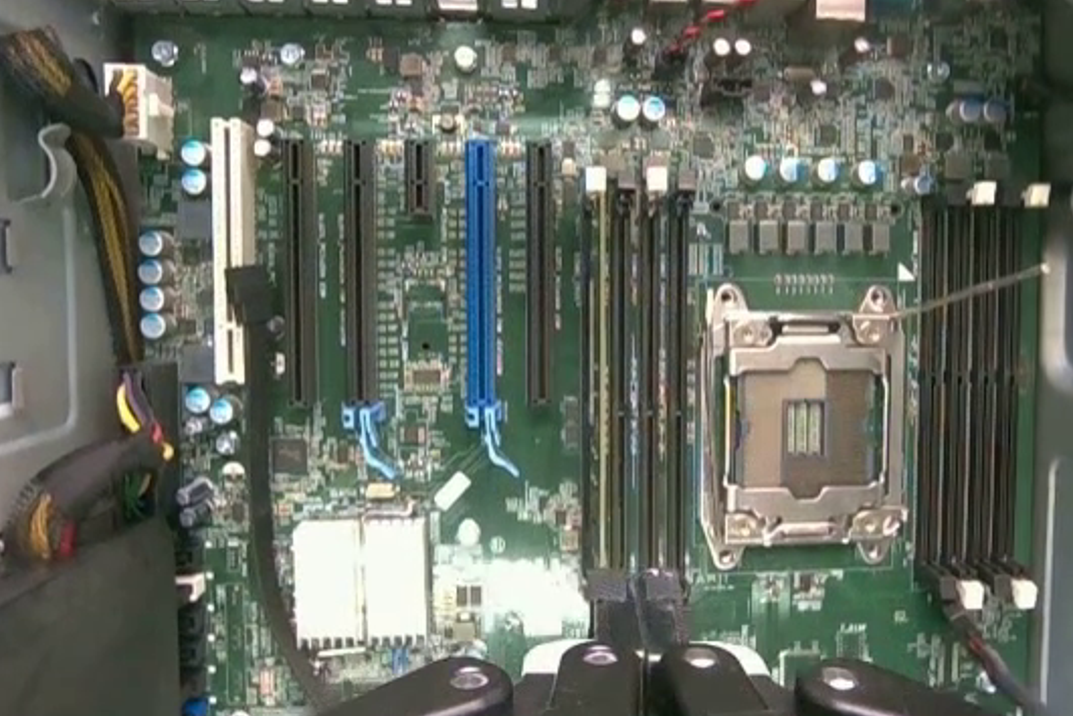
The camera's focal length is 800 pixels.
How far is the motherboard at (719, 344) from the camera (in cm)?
28.7
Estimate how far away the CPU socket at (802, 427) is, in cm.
28.8
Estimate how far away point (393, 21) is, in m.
0.27
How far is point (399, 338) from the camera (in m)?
0.28
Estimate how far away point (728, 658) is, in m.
0.11
